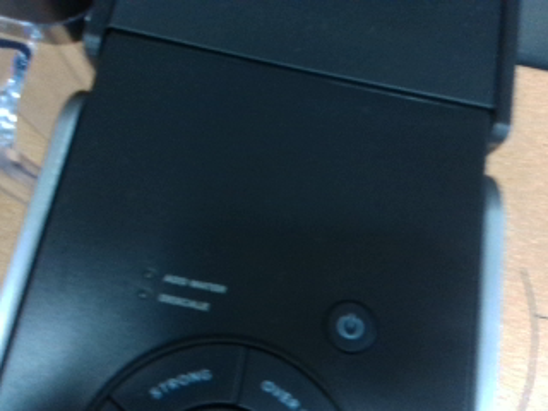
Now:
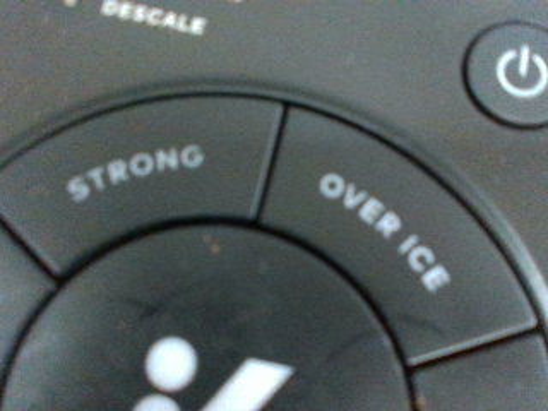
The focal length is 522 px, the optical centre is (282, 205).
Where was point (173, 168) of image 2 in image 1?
[198, 381]
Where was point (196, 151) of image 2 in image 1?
[208, 372]
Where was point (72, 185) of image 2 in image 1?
[153, 391]
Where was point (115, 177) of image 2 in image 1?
[173, 386]
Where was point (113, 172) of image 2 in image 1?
[171, 384]
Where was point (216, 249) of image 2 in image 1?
out of view
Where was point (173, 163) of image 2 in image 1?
[198, 378]
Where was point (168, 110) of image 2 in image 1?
[194, 352]
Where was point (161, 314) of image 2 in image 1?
out of view
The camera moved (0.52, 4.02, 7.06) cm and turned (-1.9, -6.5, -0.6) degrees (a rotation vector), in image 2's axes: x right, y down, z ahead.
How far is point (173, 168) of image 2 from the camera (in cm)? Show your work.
In image 1: (198, 381)
Lens distortion: small
Without the rotation = (198, 381) rotated by (1.9, 6.5, 0.6) degrees = (257, 359)
Parallax in y = 359 - 168 = 191 px
Pixels from centre = 359 - 205 = 154 px
Depth = (focal length * move down - pixels from centre * move ahead) / parallax = (522 * 4.02 - 154 * 7.06) / 191 = (2098.44 - 1087.24) / 191 = 1011.2 / 191 = 5.3 cm
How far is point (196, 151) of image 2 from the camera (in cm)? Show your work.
In image 1: (208, 372)
Lens distortion: small
Without the rotation = (208, 372) rotated by (1.9, 6.5, 0.6) degrees = (267, 351)
Parallax in y = 351 - 151 = 200 px
Pixels from centre = 351 - 205 = 146 px
Depth = (focal length * move down - pixels from centre * move ahead) / parallax = (522 * 4.02 - 146 * 7.06) / 200 = (2098.44 - 1030.76) / 200 = 1067.68 / 200 = 5.3 cm
